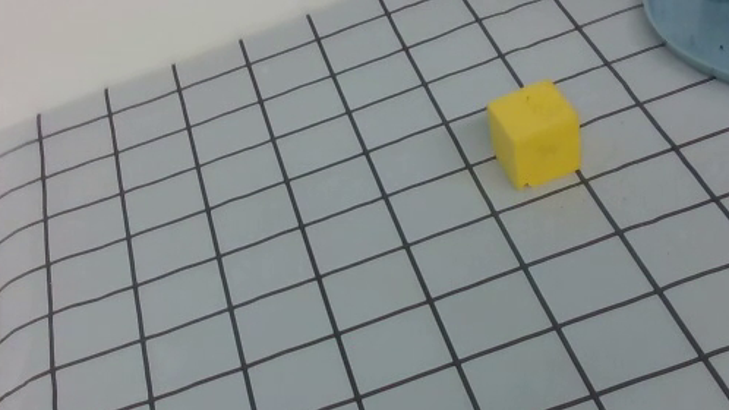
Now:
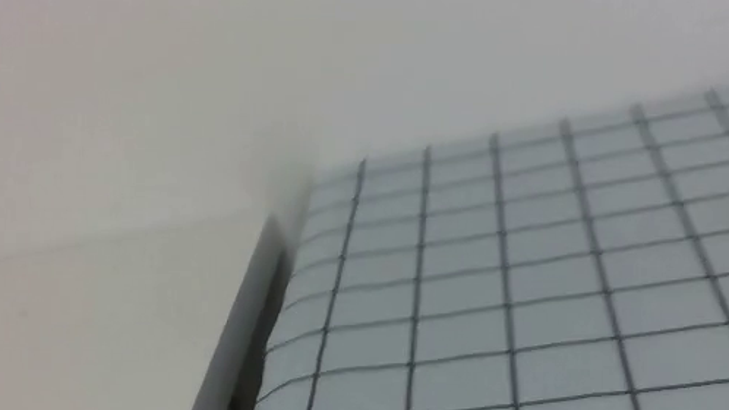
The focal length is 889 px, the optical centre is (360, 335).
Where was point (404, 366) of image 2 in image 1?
[146, 404]
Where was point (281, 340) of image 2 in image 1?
[8, 388]
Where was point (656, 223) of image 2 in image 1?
[350, 181]
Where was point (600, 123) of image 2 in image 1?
[278, 43]
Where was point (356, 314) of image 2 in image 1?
[81, 343]
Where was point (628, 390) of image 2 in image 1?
[354, 396]
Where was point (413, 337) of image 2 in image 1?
[146, 364]
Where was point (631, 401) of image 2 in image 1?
[359, 409]
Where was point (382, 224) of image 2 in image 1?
[81, 210]
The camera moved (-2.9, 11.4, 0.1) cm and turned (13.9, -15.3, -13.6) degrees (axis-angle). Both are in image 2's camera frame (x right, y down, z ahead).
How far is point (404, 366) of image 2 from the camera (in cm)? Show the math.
Same point in image 1: (146, 404)
Lens distortion: small
Corrected for the turn = (146, 404) rotated by (-13.9, 15.3, 13.6) degrees = (346, 597)
Shift in y = 597 - 366 = 231 px
Pixels from centre = 597 - 335 = 262 px
Depth = (focal length * move down - pixels from centre * move ahead) / shift = (889 * 11.4 - 262 * 0.1) / 231 = (10134.6 - 26.2) / 231 = 10108.4 / 231 = 43.8 cm
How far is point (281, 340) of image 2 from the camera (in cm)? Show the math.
Same point in image 1: (8, 388)
Lens distortion: small
Corrected for the turn = (8, 388) rotated by (-13.9, 15.3, 13.6) degrees = (226, 544)
Shift in y = 544 - 340 = 204 px
Pixels from centre = 544 - 335 = 209 px
Depth = (focal length * move down - pixels from centre * move ahead) / shift = (889 * 11.4 - 209 * 0.1) / 204 = (10134.6 - 20.9) / 204 = 10113.7 / 204 = 49.6 cm
